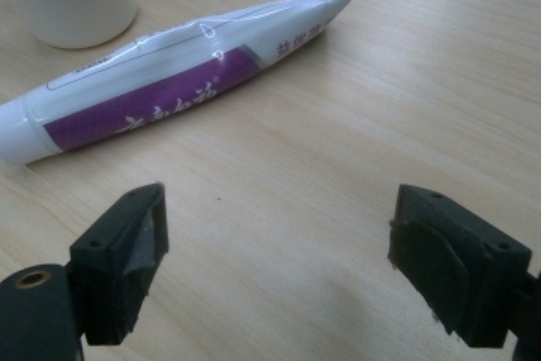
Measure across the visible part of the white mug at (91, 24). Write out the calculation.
Real size ≈ 6.0 cm
Edges: (26, 24), (129, 24)
Size in pixels = 129 - 26 = 103 px
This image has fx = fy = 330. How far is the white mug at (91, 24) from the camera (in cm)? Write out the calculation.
Depth = focal length · real size / size in pixels = 330 · 6.0 / 103 = 19.2 cm
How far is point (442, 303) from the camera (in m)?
0.077
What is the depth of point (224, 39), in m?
0.161
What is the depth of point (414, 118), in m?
0.174
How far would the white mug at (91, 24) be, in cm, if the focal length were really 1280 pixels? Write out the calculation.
Depth = focal length · real size / size in pixels = 1280 · 6.0 / 103 = 74.6 cm
